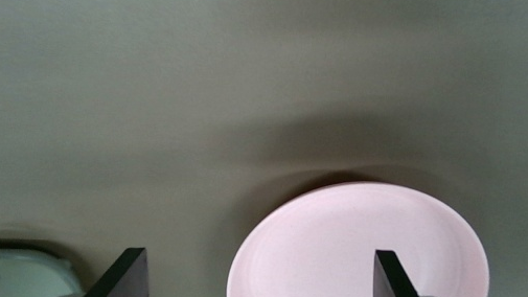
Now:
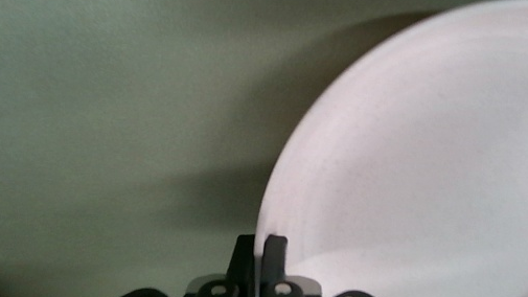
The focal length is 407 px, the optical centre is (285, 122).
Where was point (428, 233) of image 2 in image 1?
[353, 256]
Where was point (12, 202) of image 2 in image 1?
[119, 217]
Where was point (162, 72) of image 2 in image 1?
[214, 156]
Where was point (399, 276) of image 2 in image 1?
[335, 280]
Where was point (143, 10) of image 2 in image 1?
[209, 126]
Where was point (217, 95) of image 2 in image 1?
[242, 170]
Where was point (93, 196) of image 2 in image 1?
[165, 218]
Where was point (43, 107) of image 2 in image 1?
[147, 168]
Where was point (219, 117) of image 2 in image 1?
[241, 182]
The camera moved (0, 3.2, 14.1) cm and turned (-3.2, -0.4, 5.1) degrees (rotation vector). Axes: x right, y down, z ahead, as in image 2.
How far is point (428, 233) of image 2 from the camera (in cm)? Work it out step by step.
Same point in image 1: (353, 256)
Lens distortion: small
Without the rotation = (353, 256) rotated by (3.2, 0.4, -5.1) degrees = (365, 225)
Parallax in x = 365 - 428 = -63 px
Pixels from centre = 365 - 285 = 80 px
Depth = (focal length * move right - pixels from centre * move ahead) / parallax = (407 * 0 - 80 * 14.1) / (-63) = (0 - 1128) / (-63) = -1128 / (-63) = 17.9 cm
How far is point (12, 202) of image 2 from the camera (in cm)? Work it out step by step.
Same point in image 1: (119, 217)
Lens distortion: small
Without the rotation = (119, 217) rotated by (3.2, 0.4, -5.1) degrees = (132, 207)
Parallax in x = 132 - 12 = 120 px
Pixels from centre = 132 - 285 = -153 px
Depth = (focal length * move right - pixels from centre * move ahead) / parallax = (407 * 0 - (-153) * 14.1) / 120 = (0 - (-2157.3)) / 120 = 2157.3 / 120 = 18.0 cm
